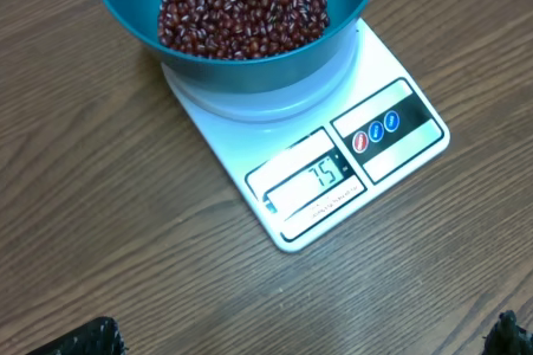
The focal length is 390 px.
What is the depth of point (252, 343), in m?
0.257
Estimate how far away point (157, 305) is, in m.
0.261
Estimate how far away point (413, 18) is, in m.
0.325
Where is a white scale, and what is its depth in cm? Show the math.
Position in the image: (317, 142)
Edge pixels: (222, 164), (389, 51)
Size in the image = √((389 − 222)² + (164 − 51)²) = 202 px
Physical size ≈ 15.1 cm
Distance from the camera = focal length × physical size / size in the image = 390 × 15.1 / 202 = 29.2 cm
